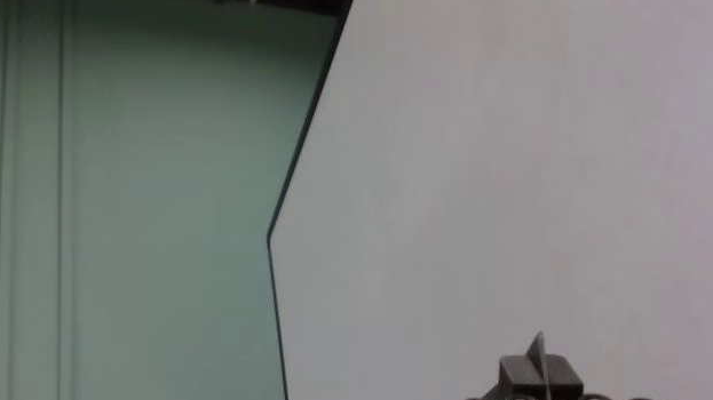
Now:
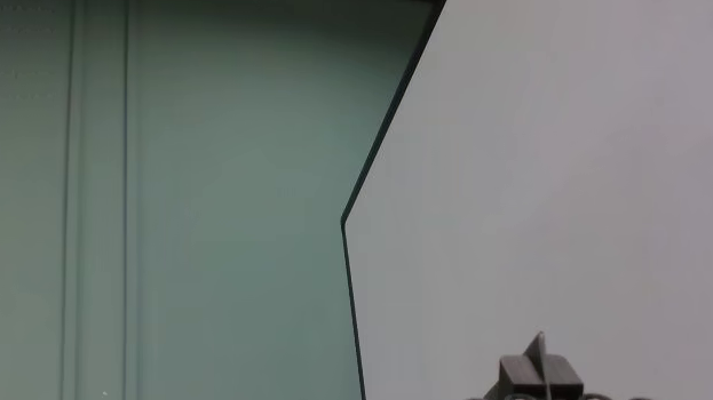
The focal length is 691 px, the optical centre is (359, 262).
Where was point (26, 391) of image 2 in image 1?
out of view
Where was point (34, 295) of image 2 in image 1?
out of view
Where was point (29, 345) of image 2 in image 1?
out of view
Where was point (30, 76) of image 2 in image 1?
out of view
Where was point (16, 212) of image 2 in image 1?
out of view
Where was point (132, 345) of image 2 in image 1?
[66, 363]
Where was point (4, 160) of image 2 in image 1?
out of view
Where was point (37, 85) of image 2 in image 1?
out of view
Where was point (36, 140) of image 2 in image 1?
out of view
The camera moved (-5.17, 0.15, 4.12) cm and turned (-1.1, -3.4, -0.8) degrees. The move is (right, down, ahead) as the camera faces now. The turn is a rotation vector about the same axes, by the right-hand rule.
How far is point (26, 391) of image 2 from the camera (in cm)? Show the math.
In image 1: out of view, so can't triangulate
Depth ≈ 138.8 cm
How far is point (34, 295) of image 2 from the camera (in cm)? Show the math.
In image 1: out of view, so can't triangulate
Depth ≈ 145.6 cm
